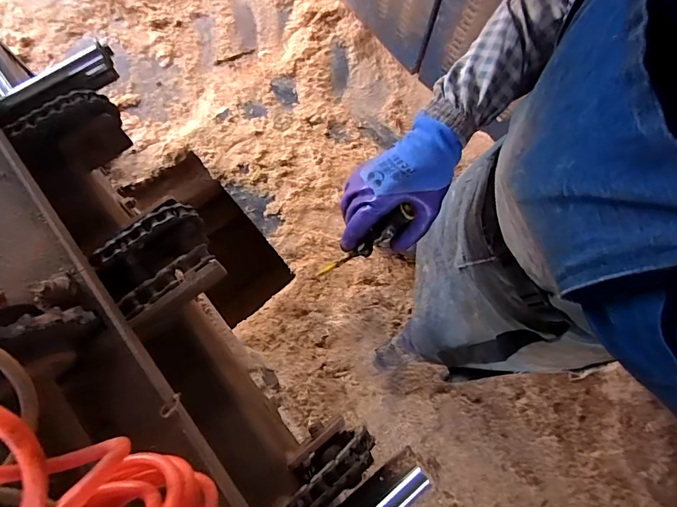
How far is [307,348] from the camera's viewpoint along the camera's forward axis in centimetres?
128.8

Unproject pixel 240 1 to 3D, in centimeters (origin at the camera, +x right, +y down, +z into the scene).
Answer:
(-44.2, -113.3, 177.4)

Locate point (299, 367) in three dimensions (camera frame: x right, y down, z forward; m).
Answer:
(-0.125, 0.364, 1.255)

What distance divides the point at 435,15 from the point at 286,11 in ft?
2.639

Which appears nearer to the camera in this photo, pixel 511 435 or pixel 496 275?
pixel 496 275

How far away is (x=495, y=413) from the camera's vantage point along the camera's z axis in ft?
4.209

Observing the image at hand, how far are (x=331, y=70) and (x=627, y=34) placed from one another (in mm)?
1584

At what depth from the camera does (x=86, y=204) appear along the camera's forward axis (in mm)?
577

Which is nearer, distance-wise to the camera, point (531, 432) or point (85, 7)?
point (531, 432)

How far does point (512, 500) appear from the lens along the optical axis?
47.69 inches

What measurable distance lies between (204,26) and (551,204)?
6.331 feet

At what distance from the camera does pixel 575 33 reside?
0.248m

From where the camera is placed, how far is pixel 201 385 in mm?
525

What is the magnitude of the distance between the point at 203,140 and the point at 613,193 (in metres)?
1.521

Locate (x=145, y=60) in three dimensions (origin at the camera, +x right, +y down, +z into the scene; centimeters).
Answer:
(-81.9, -81.9, 167.4)

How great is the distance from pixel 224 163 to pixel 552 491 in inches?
61.13

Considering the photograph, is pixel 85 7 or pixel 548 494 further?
pixel 85 7

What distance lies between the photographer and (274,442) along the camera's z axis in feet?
1.735

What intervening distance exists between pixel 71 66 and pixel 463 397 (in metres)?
1.306

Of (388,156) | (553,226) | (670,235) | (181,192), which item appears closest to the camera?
(670,235)

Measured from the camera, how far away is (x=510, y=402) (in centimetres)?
129.2

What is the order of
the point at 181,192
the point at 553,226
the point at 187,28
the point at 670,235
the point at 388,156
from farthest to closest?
the point at 187,28 > the point at 181,192 > the point at 388,156 > the point at 553,226 > the point at 670,235

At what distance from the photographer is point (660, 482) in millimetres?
1261
